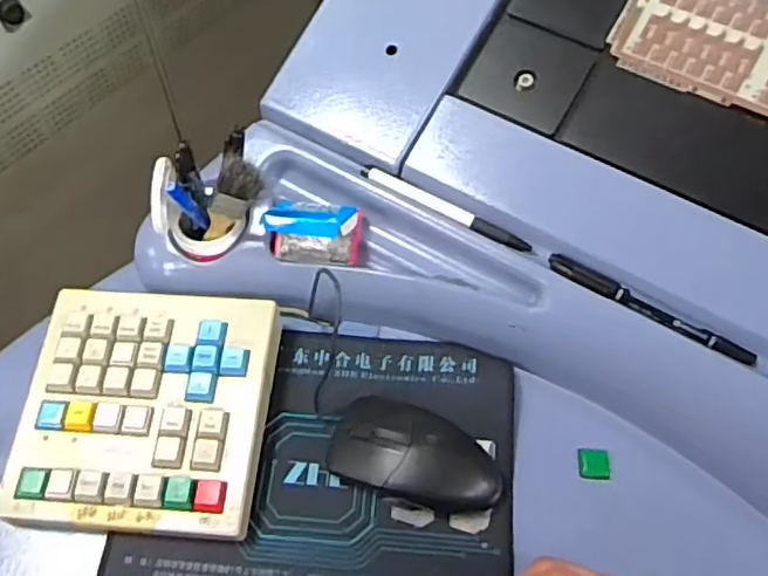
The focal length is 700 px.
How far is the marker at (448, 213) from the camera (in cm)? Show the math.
Edge pixels: (361, 169), (531, 249)
Real size across the view ≈ 13.3 cm
Apparent size = √((531 - 361)² + (249 - 169)²) = 188 px
Depth = focal length × real size / apparent size = 700 × 13.3 / 188 = 49.5 cm
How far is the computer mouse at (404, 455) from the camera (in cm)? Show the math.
Edge pixels: (334, 429), (504, 486)
Real size across the view ≈ 11.7 cm
Apparent size = √((504 - 334)² + (486 - 429)²) = 179 px
Depth = focal length × real size / apparent size = 700 × 11.7 / 179 = 45.8 cm
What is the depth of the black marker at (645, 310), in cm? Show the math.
Edge pixels: (549, 258), (756, 362)
Real size across the view ≈ 15.1 cm
Apparent size = √((756 - 549)² + (362 - 258)²) = 232 px
Depth = focal length × real size / apparent size = 700 × 15.1 / 232 = 45.6 cm
